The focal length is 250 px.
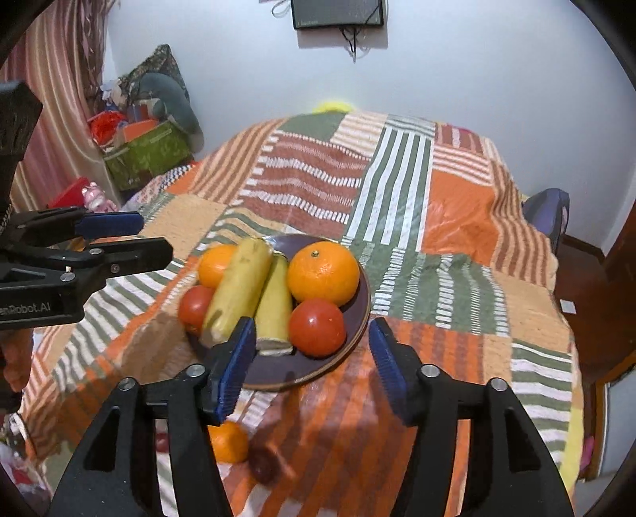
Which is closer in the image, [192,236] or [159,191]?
[192,236]

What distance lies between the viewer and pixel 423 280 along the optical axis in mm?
241

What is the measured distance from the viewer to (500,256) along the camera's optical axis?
0.865 feet

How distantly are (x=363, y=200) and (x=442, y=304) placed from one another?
0.20 m

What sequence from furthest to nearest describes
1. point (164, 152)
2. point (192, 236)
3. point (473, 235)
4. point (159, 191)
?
point (164, 152) > point (159, 191) > point (192, 236) > point (473, 235)

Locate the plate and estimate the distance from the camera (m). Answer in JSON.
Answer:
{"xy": [349, 342], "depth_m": 0.191}

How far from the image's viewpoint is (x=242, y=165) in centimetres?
41.9

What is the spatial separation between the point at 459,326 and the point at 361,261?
0.14 meters

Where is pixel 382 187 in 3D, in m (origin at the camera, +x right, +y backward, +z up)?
(0.108, -0.344, 0.113)

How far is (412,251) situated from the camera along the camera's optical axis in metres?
0.30

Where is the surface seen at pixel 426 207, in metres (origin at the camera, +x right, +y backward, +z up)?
(0.162, -0.311, 0.079)

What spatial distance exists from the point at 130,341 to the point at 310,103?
122.9 cm

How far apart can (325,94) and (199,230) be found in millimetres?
1026

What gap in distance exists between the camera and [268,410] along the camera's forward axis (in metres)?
0.17

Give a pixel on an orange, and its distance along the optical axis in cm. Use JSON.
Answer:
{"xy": [322, 272], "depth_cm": 20.8}

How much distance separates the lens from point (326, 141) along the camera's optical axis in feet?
1.35

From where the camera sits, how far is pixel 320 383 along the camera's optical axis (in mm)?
183

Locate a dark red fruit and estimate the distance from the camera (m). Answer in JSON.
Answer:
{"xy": [262, 463], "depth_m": 0.131}

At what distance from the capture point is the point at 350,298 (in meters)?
0.22

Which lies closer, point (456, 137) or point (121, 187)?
point (456, 137)
